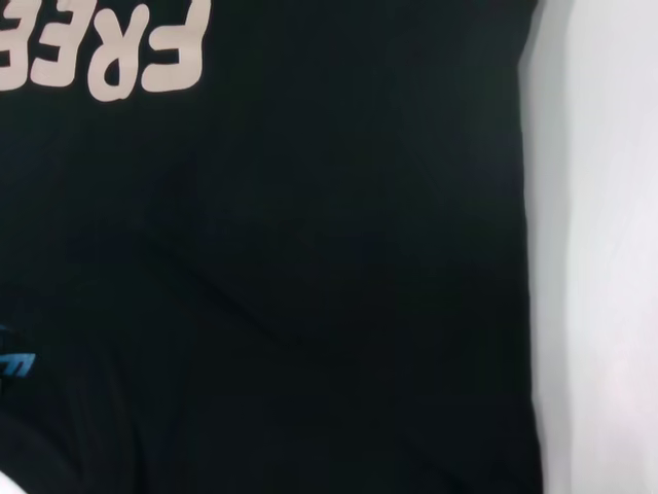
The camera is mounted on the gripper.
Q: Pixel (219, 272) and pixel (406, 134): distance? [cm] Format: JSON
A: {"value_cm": 9.6}
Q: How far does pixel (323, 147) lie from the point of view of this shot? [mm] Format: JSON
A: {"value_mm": 254}
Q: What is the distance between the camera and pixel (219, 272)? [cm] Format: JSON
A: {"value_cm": 26.3}
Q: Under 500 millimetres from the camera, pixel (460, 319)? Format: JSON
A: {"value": true}
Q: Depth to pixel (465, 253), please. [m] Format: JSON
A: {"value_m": 0.221}
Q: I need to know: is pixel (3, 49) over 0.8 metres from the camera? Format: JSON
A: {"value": false}
